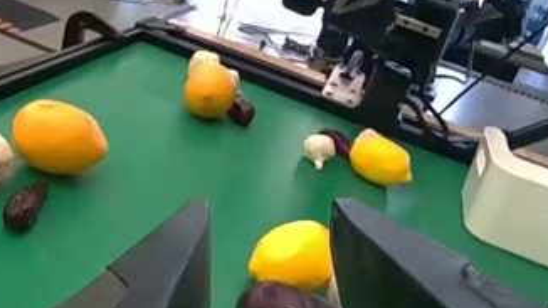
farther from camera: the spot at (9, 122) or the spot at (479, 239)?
the spot at (479, 239)
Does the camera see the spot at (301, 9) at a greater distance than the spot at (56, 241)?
yes
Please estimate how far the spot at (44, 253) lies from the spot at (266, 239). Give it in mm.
154 mm
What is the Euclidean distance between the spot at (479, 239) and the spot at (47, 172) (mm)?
421 mm
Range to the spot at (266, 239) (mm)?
398 mm
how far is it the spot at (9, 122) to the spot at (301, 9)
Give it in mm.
345 mm
